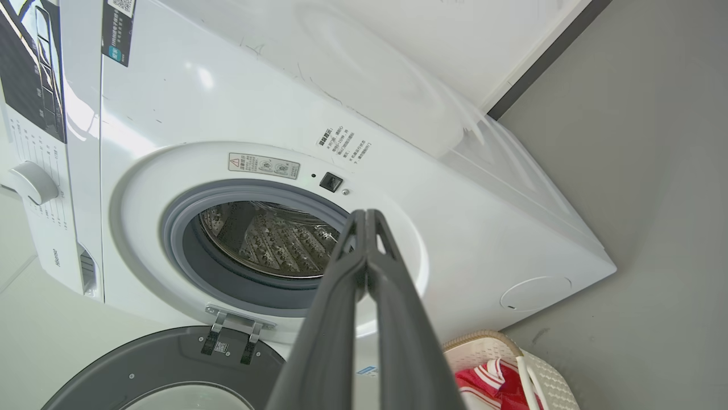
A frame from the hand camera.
how far is the surface at column 401, row 92 from the surface at column 137, row 278 in real life
Use a full sentence.
A string stretched from the surface at column 137, row 278 to the surface at column 401, row 92 would measure 0.548 metres.
Check which of the surface at column 392, row 176 and the surface at column 184, row 366 is farther from the camera. Use a full sentence.
Of the surface at column 392, row 176 and the surface at column 184, row 366, the more distant from the viewpoint is the surface at column 184, row 366.
What is the distance between the camera and the surface at column 569, row 292? Use a full sentence.
Along the camera's viewing axis, the surface at column 569, row 292 is 0.467 metres out.
The surface at column 302, row 130 or the surface at column 620, row 327, farther from camera? Use a full sentence.
Between the surface at column 620, row 327 and the surface at column 302, row 130, the one that lies farther from the camera is the surface at column 620, row 327.
Estimate the distance from the camera to the surface at column 137, row 278. Use a full sentence.
In camera coordinates, the surface at column 137, row 278 has a depth of 0.475 metres.
